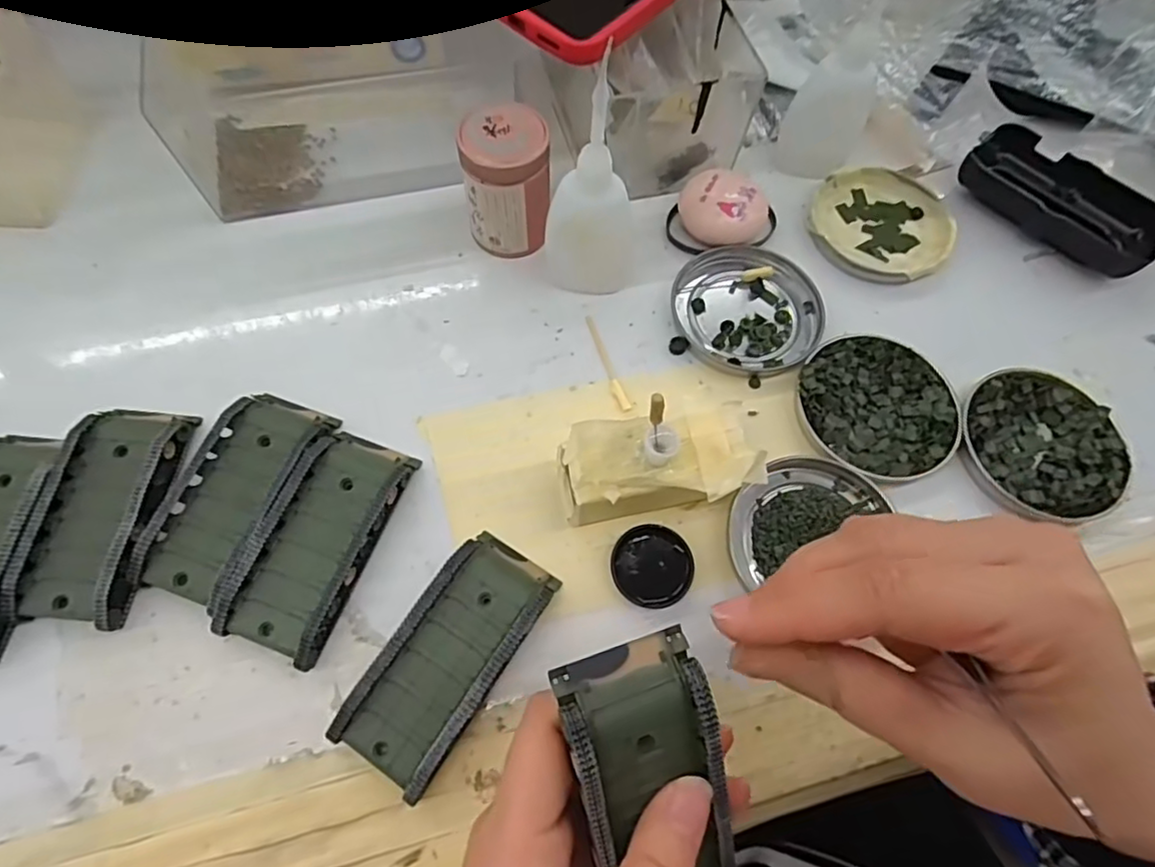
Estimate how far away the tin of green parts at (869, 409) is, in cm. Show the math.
Opposite edges: (798, 410), (959, 410)
Physical size ~ 8.1 cm
Size in the image = 959 - 798 = 161 px
Focal length ~ 610 px
Distance from the camera = focal length * physical size / size in the image = 610 * 8.1 / 161 = 30.7 cm
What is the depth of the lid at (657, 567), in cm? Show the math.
Opposite edges: (652, 524), (652, 609)
Physical size ~ 3.8 cm
Size in the image = 609 - 524 = 85 px
Distance from the camera = focal length * physical size / size in the image = 610 * 3.8 / 85 = 27.3 cm
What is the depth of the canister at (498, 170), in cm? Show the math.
Opposite edges: (497, 104), (522, 257)
Physical size ~ 8.1 cm
Size in the image = sqrt((522 - 497)**2 + (257 - 104)**2) = 155 px
Distance from the camera = focal length * physical size / size in the image = 610 * 8.1 / 155 = 31.9 cm
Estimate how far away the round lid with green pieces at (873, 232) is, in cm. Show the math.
Opposite edges: (807, 225), (956, 225)
Physical size ~ 8.7 cm
Size in the image = 956 - 807 = 149 px
Distance from the camera = focal length * physical size / size in the image = 610 * 8.7 / 149 = 35.6 cm
